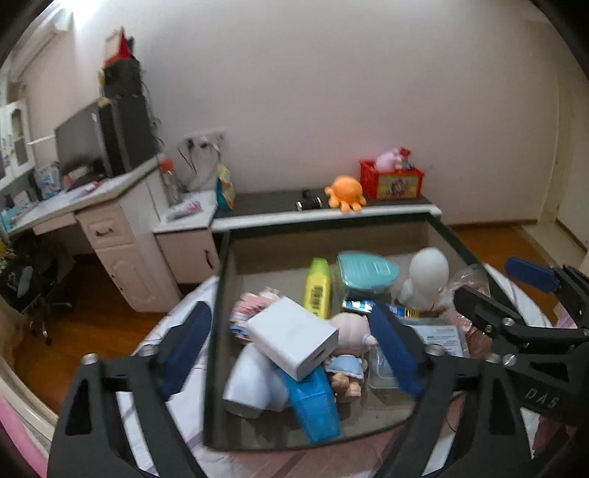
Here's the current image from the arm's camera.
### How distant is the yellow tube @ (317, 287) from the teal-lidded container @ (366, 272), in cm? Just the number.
5.2

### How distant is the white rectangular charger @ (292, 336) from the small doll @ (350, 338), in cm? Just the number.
5.9

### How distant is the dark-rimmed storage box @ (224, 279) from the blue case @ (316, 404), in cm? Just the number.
15.0

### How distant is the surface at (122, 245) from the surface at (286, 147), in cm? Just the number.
94.2

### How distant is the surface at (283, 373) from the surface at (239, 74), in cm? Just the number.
122.3

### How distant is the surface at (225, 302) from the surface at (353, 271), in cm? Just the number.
12.9

